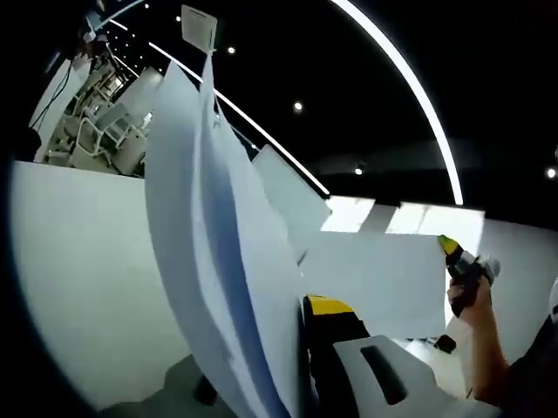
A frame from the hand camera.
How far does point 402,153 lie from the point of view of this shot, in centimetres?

239.6 centimetres or so.

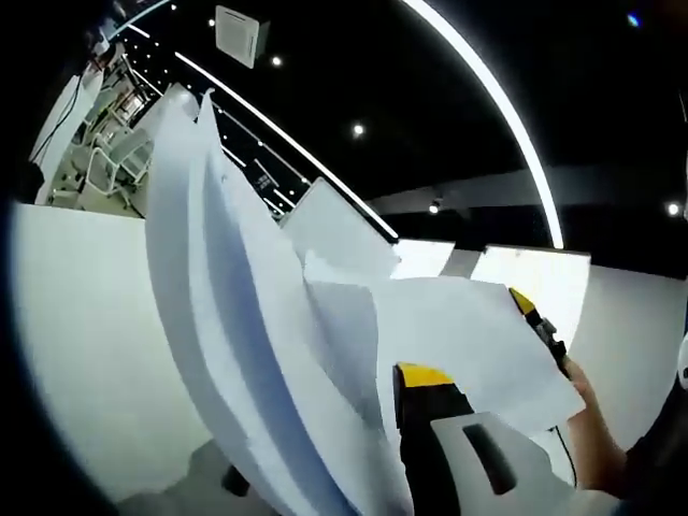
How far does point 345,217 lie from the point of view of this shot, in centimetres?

141.8 centimetres or so.

